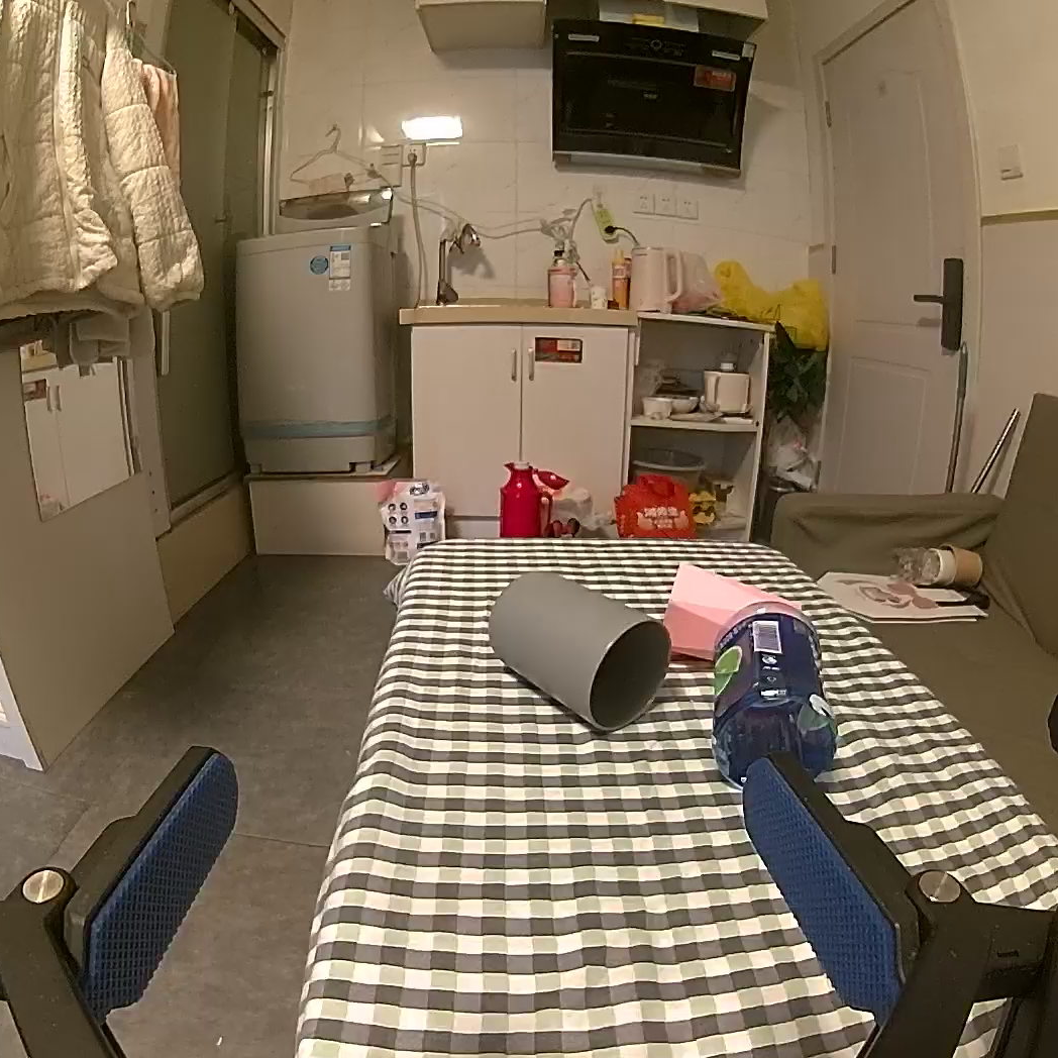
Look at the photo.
> in this photo, which way does the red flask have to slide to end up at the blue bottle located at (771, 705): right or left?
Right
> Answer right or left: where is the grey cup relative to the blue bottle in the photo?
Left
> Is the width of the grey cup greater than 15 cm? True or false?
False
> To head to the red flask, should the blue bottle move down or up in the image?
Up
> Is the red flask supposed to come closer to the camera or go farther from the camera to get to the grey cup?
Closer
> Which way, closer to the camera or farther from it, must the red flask be carried to arrive at the blue bottle?
Closer
